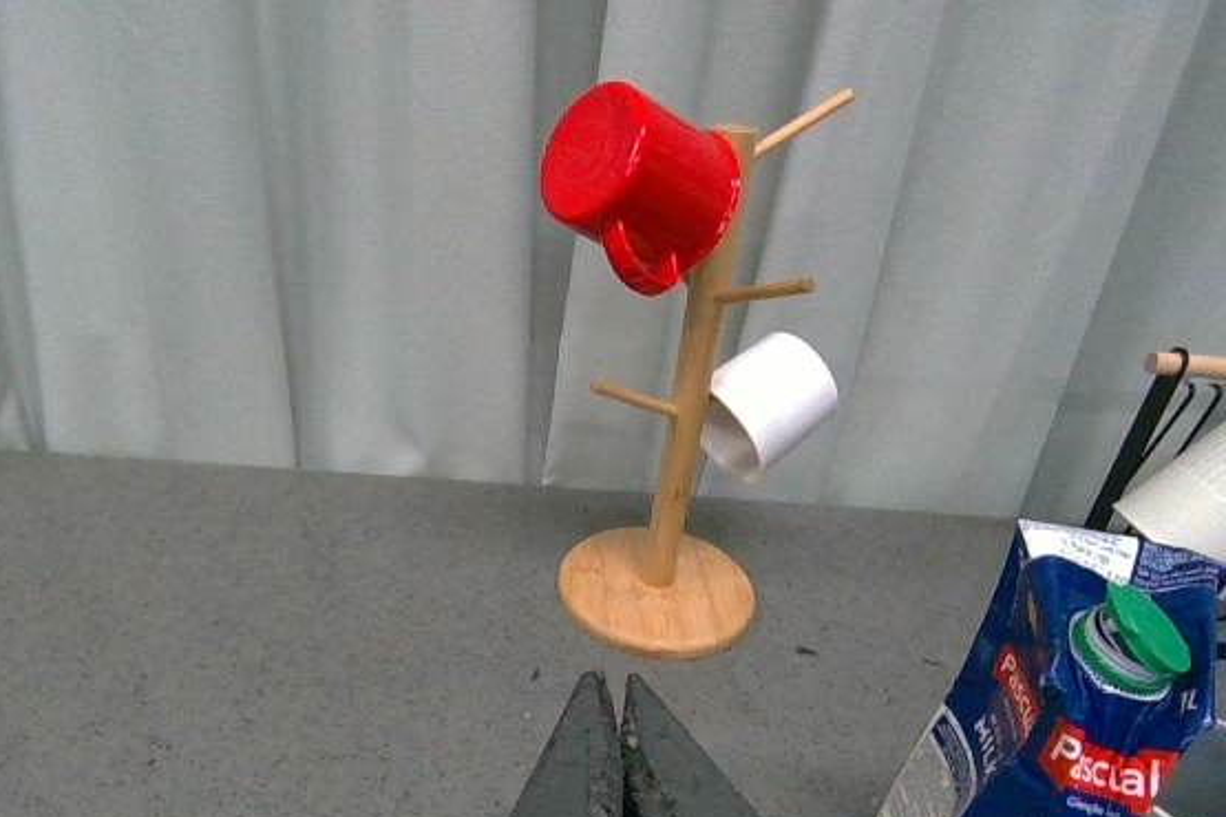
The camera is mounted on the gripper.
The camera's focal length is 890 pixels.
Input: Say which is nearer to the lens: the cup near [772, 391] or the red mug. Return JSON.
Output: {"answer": "red mug"}
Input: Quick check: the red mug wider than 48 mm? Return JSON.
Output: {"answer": true}
